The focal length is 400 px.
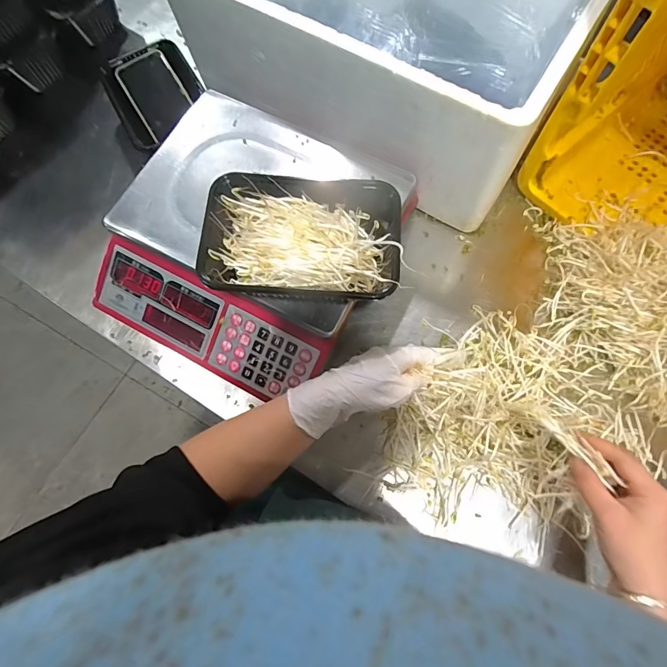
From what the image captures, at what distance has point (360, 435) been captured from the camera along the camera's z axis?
1.553 feet

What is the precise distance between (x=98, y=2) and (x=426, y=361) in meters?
0.758

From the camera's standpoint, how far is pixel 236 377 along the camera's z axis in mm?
470

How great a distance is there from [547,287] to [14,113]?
0.827 metres

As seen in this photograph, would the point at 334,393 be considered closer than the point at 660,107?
Yes

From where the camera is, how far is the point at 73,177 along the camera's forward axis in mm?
640

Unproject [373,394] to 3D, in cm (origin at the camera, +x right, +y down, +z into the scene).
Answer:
(3.7, 5.5, 36.3)

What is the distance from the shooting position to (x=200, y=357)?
478mm

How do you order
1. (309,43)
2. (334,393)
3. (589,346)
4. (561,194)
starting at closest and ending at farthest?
1. (334,393)
2. (309,43)
3. (589,346)
4. (561,194)

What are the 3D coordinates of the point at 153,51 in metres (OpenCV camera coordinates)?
(-0.268, -0.421, 0.592)

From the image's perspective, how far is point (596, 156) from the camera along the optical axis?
0.543 m

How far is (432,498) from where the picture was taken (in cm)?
44.7

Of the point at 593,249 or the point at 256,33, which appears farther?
the point at 593,249

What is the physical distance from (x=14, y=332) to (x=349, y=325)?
5.159 ft

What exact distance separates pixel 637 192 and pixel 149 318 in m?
0.666

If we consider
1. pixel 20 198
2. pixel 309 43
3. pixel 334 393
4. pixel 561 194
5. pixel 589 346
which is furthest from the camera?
pixel 20 198

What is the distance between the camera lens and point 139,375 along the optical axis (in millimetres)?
1372

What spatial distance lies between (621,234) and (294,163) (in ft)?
1.370

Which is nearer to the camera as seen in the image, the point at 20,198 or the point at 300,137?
the point at 300,137

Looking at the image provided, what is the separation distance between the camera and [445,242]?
21.38 inches

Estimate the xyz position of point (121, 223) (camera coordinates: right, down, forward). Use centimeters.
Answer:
(-24.1, -12.6, 46.2)

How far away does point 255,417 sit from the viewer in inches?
15.19

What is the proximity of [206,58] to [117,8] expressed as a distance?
0.271 metres
